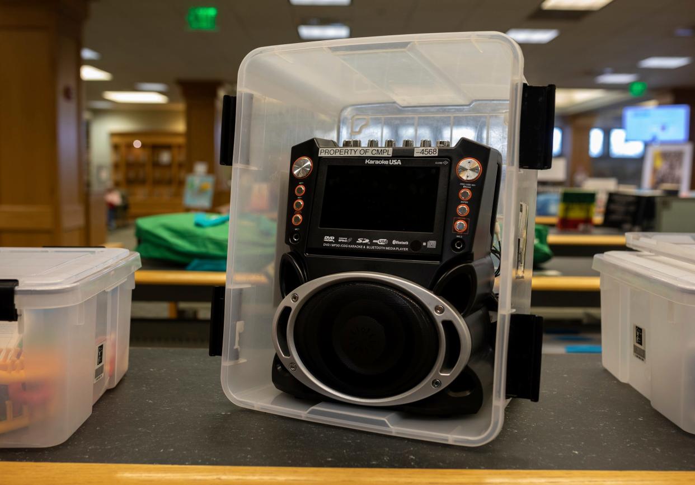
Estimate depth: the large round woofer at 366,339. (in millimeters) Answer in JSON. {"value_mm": 1193}
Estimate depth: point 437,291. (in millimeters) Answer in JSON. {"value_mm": 1186}
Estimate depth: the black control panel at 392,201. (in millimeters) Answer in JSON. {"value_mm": 1239}
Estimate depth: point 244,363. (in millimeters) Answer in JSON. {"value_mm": 1335}
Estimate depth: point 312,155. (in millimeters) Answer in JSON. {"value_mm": 1279}
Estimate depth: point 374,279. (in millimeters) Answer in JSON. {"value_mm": 1182}
